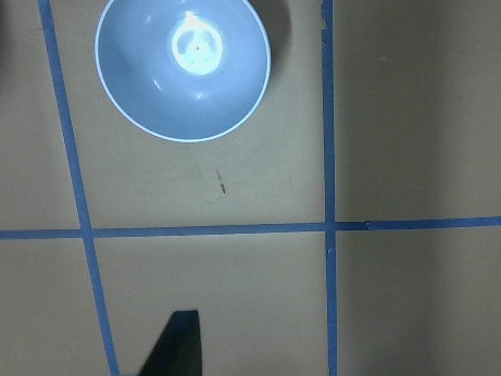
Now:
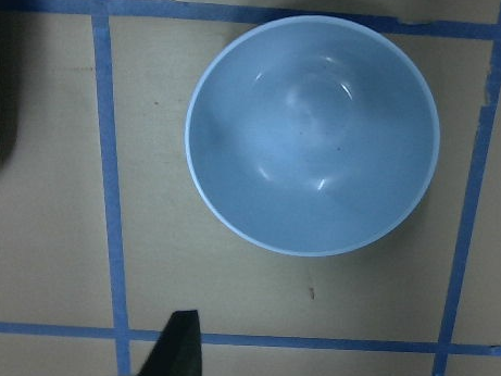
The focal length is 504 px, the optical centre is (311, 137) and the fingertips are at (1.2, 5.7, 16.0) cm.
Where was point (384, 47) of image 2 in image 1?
out of view
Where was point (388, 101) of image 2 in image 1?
[238, 30]
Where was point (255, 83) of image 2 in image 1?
[149, 26]
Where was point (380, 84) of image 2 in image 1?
[234, 17]
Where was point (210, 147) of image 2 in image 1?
[121, 74]
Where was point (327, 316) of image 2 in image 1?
[237, 206]
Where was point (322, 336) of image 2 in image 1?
[237, 223]
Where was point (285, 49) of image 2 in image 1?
out of view
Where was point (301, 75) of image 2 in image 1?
[181, 18]
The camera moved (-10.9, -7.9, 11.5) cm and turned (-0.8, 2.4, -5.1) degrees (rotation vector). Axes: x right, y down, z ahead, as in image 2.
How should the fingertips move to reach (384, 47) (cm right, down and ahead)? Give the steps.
Same point in image 1: out of view, so can't triangulate
Depth ~ 25.3 cm
Right of the camera = (x - centre x) * depth / focal length = (384 - 311) * 25.3 / 504 = 3.7 cm
Down from the camera = (y - centre y) * depth / focal length = (47 - 137) * 25.3 / 504 = -4.5 cm
From the fingertips = (right, down, depth) - fingertips = (3.7, -4.5, 25.3) - (1.2, 5.7, 16.0) = (2.5, -10.2, 9.3) cm
Between the fingers? no
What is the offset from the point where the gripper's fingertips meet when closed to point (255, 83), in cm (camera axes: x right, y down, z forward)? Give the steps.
Same point in image 1: (149, 26)
Lens distortion: small
Corrected for the turn = (149, 26) rotated by (0.8, -2.4, 5.1) degrees = (136, 2)
Shift in x = 136 - 255 = -119 px
Pixels from centre = 136 - 311 = -175 px
Depth = (focal length * move right - pixels from centre * move ahead) / shift = (504 * (-10.9) - (-175) * 11.5) / (-119) = (-5493.6 - (-2012.5)) / (-119) = -3481.1 / (-119) = 29.3 cm
Right of the camera = (x - centre x) * depth / focal length = (255 - 311) * 29.3 / 504 = -3.3 cm
Down from the camera = (y - centre y) * depth / focal length = (83 - 137) * 29.3 / 504 = -3.1 cm
From the fingertips = (right, down, depth) - fingertips = (-3.3, -3.1, 29.3) - (1.2, 5.7, 16.0) = (-4.5, -8.8, 13.3) cm
Between the fingers? no
